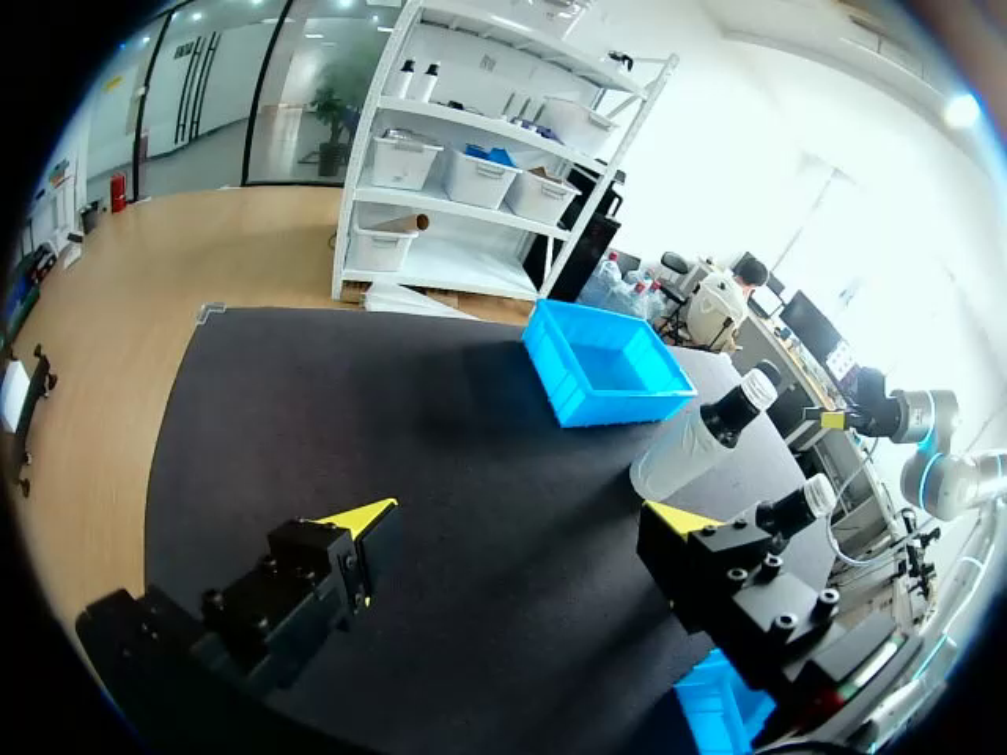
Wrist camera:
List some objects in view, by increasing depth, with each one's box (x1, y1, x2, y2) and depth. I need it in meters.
- clear bottle: [629, 368, 777, 502]; 0.307 m
- blue plastic bin: [522, 299, 695, 428]; 0.512 m
- white plastic bin: [373, 137, 444, 190]; 1.079 m
- white metal shelf: [378, 96, 606, 173]; 1.098 m
- white plastic bin: [538, 98, 618, 157]; 1.137 m
- white plastic bin: [444, 149, 521, 209]; 1.209 m
- white metal shelf: [354, 170, 570, 241]; 1.218 m
- cardboard tube: [368, 214, 430, 233]; 1.315 m
- white plastic bin: [348, 220, 419, 272]; 1.333 m
- white plastic bin: [507, 171, 581, 225]; 1.354 m
- white metal shelf: [345, 234, 538, 300]; 1.652 m
- clear bottle: [576, 252, 622, 307]; 2.155 m
- black office chair: [656, 252, 691, 344]; 2.251 m

